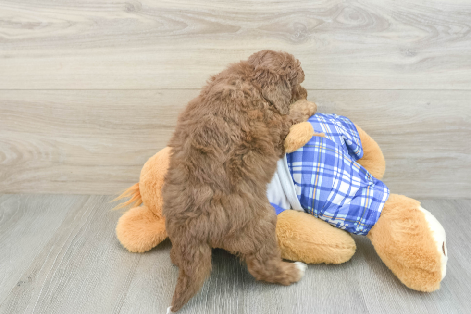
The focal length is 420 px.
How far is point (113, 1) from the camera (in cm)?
73.8
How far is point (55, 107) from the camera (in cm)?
81.5
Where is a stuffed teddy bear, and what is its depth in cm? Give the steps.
Location: (319, 204)
Opposite edges: (127, 189), (439, 223)
Apparent size = sqrt((439 - 127)**2 + (223 - 189)**2) = 314 px
Actual size ~ 46.9 cm
Distance = focal length * actual size / apparent size = 420 * 46.9 / 314 = 62.7 cm
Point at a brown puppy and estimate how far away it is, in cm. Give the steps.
Location: (231, 171)
Opposite edges: (178, 309), (260, 52)
Apparent size = sqrt((260 - 178)**2 + (309 - 52)**2) = 270 px
Actual size ~ 36.8 cm
Distance = focal length * actual size / apparent size = 420 * 36.8 / 270 = 57.2 cm
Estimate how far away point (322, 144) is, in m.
0.626
